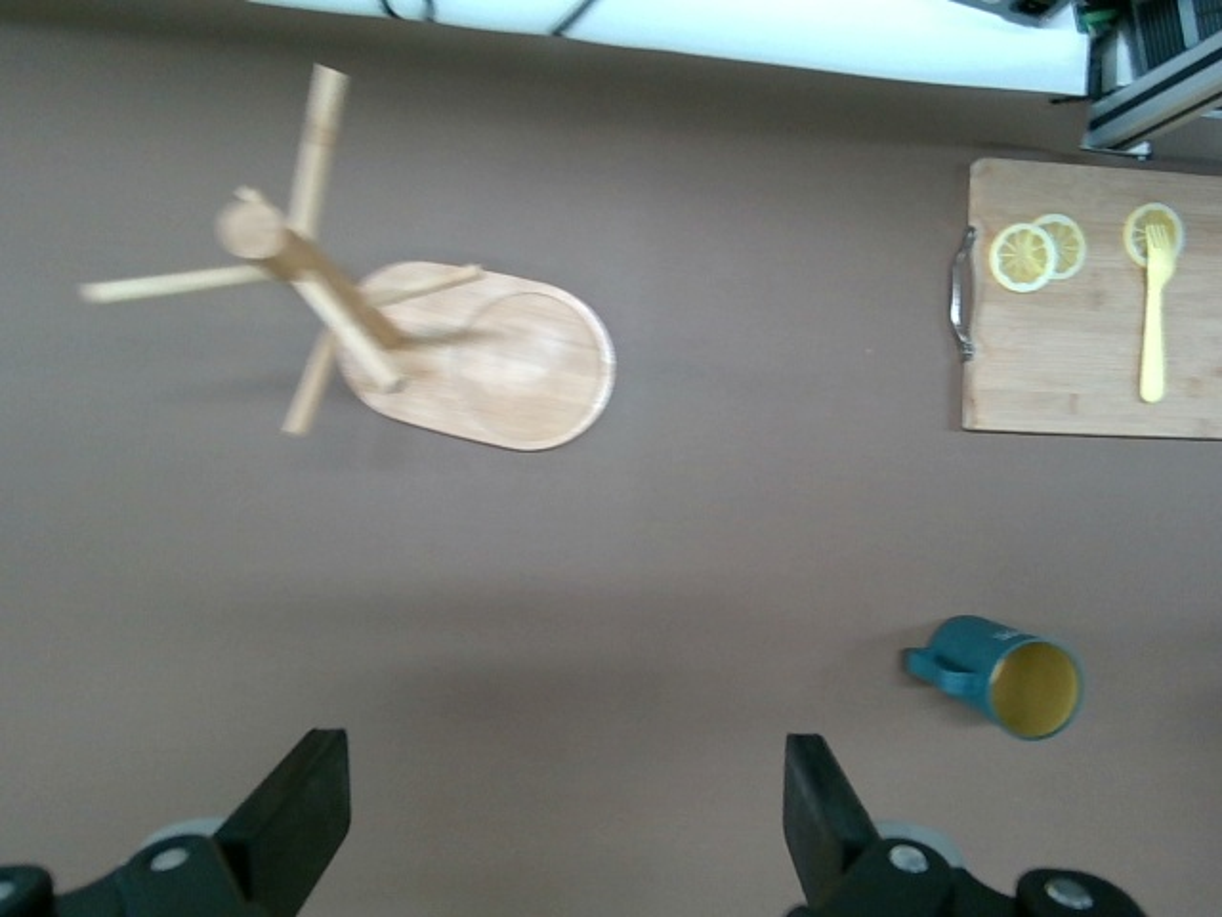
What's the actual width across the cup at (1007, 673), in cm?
Around 6.9 cm.
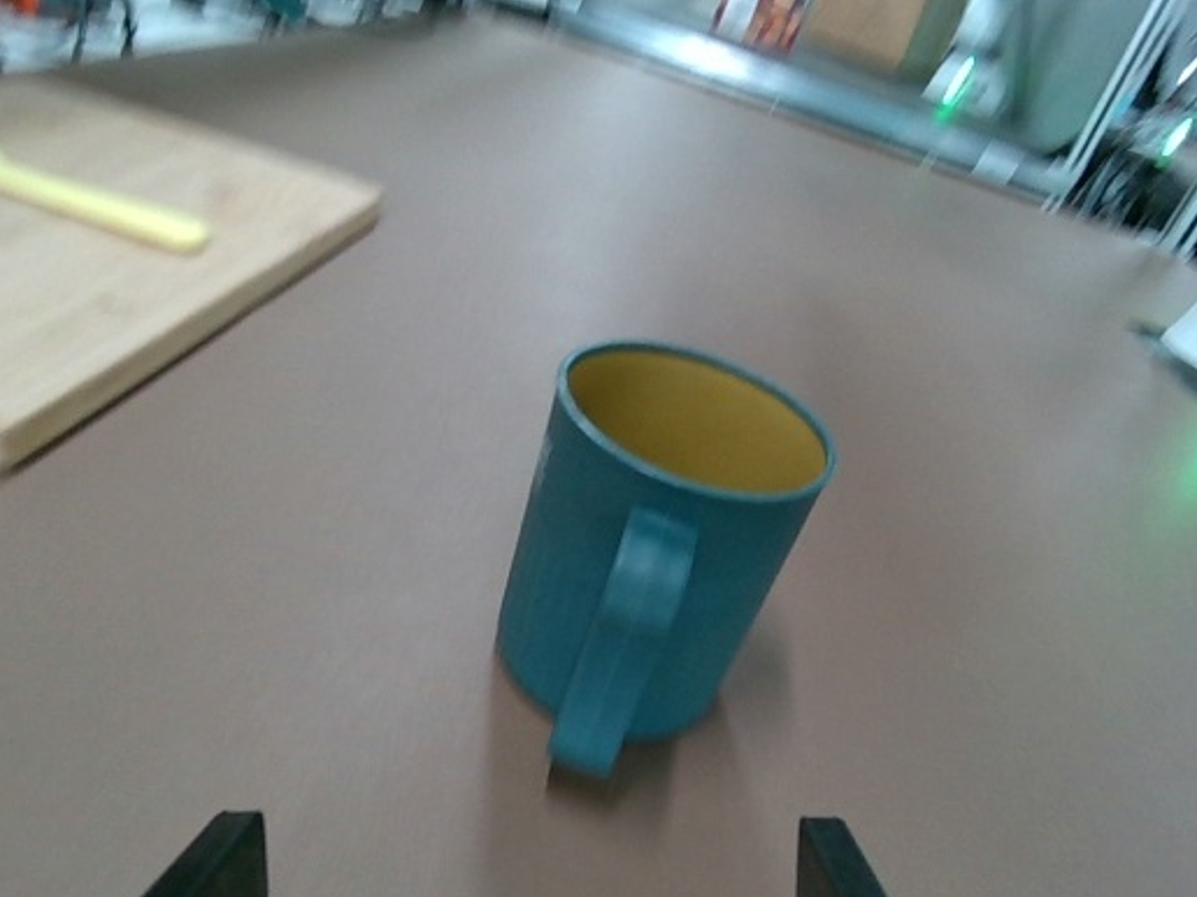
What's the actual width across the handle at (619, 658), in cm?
Around 1.8 cm.
